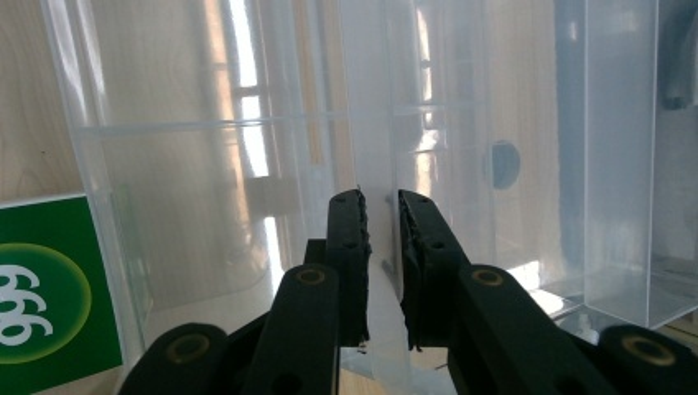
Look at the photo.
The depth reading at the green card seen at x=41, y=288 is 158 mm.
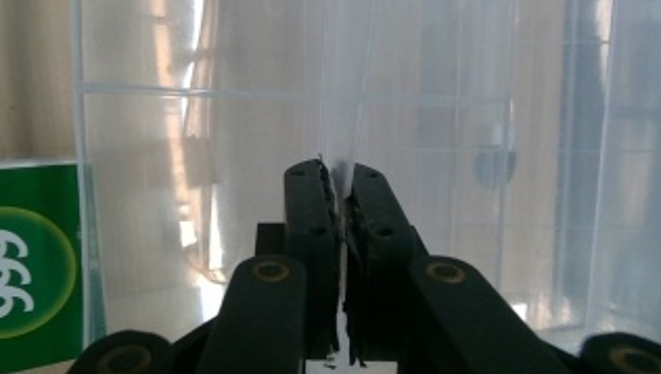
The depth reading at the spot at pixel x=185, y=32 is 256 mm.
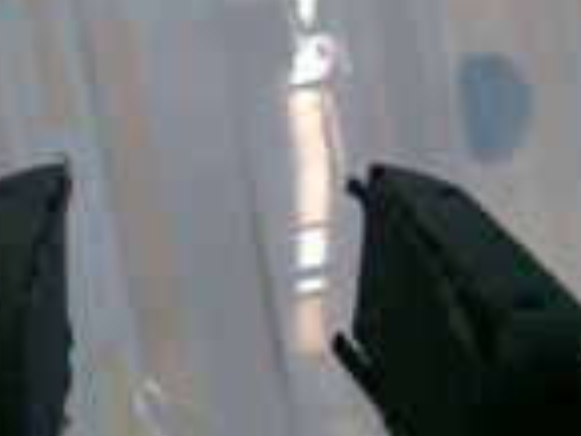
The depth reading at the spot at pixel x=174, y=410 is 309 mm.
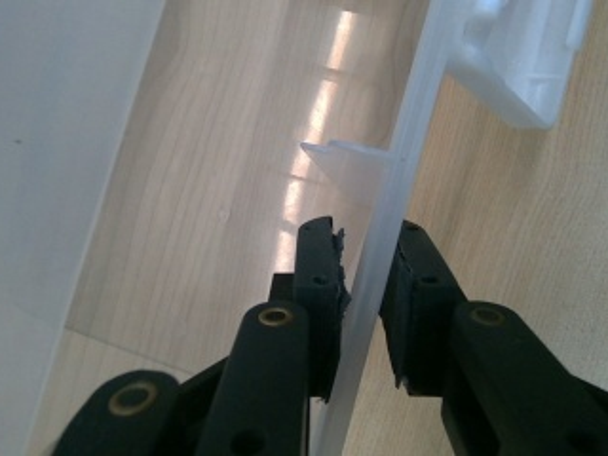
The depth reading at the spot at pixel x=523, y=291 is 158 mm.
